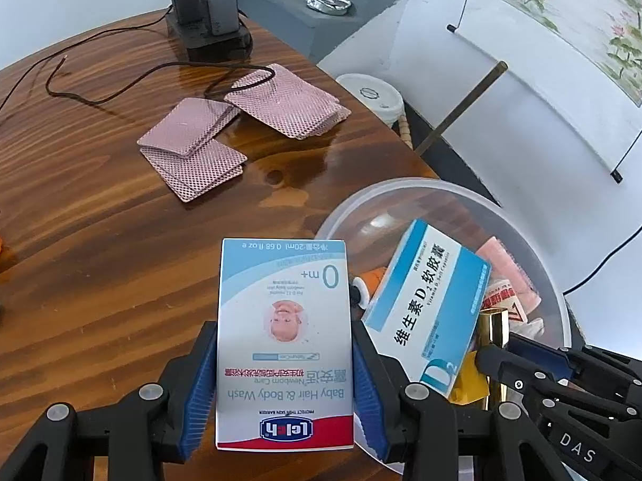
<question>Can you estimate how wide the baby wash box located at (284, 316) actually is in inches? Just the number.</question>
<answer>1.7</answer>
<question>Depth of the baby wash box located at (284, 316) from the viewer in inches? Just the number.</question>
<answer>4.1</answer>
